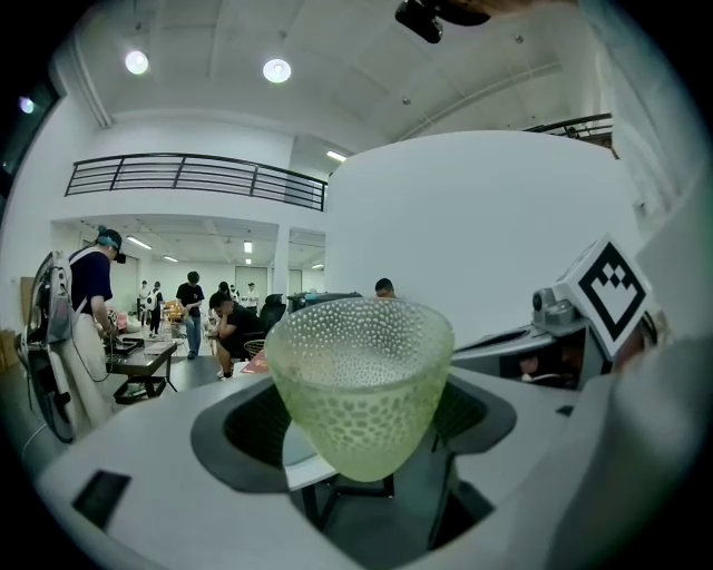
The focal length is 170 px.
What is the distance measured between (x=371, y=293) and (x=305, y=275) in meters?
6.007

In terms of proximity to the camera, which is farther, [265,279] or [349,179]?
[265,279]

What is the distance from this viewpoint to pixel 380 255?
2.068 metres

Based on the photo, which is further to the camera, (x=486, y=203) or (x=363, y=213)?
(x=363, y=213)

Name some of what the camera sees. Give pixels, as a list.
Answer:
- cup (359, 382)

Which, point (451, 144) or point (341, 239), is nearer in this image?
point (451, 144)

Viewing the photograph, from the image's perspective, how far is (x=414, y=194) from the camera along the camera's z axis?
1.634m

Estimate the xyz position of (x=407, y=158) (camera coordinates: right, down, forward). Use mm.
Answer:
(614, -1535, 1699)

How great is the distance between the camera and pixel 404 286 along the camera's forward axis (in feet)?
5.724

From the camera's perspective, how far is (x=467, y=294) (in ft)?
3.986

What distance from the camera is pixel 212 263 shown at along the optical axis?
220.05 inches

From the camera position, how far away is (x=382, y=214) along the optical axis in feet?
6.739

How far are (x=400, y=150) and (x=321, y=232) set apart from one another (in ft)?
7.210

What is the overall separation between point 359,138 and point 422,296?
17.071 ft

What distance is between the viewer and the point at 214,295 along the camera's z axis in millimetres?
1484

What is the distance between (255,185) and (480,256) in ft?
12.812

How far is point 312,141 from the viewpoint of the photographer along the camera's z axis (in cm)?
357.1

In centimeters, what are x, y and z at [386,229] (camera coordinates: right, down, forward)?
(36.6, -68.6, 199.4)
